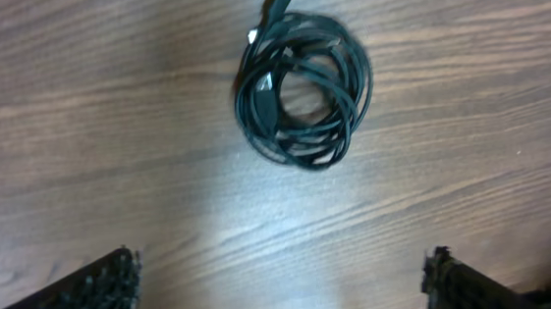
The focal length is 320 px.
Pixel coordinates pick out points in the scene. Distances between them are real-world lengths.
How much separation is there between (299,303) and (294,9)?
1.061 ft

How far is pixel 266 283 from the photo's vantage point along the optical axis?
1.195ft

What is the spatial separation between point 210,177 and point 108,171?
8.9 cm

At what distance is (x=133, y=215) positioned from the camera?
12.15 inches

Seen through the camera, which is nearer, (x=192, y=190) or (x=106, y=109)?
(x=106, y=109)

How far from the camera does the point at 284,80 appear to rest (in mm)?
267

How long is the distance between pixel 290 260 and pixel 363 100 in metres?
0.191

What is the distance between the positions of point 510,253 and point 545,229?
4.9 cm

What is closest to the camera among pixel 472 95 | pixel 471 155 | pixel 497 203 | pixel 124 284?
pixel 124 284

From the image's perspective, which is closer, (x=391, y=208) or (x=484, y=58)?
(x=484, y=58)

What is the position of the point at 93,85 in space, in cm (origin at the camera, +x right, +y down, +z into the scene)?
(-14.4, -5.4, 25.5)

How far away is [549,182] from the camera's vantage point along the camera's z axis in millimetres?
341

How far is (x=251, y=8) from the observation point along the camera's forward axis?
0.793 feet

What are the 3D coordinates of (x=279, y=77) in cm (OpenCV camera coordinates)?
(0.3, -5.9, 24.3)

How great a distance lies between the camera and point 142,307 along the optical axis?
361mm

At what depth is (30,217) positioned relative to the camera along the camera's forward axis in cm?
29.9

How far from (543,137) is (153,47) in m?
0.380

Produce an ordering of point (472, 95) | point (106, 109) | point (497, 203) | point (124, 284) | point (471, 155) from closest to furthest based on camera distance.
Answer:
point (124, 284) → point (106, 109) → point (472, 95) → point (471, 155) → point (497, 203)

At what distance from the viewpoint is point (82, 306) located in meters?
0.074

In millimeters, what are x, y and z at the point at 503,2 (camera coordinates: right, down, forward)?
(188, -126, 255)

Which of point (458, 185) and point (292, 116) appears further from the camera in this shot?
point (458, 185)

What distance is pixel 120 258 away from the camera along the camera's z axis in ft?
0.291

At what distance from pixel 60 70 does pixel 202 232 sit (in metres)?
0.188
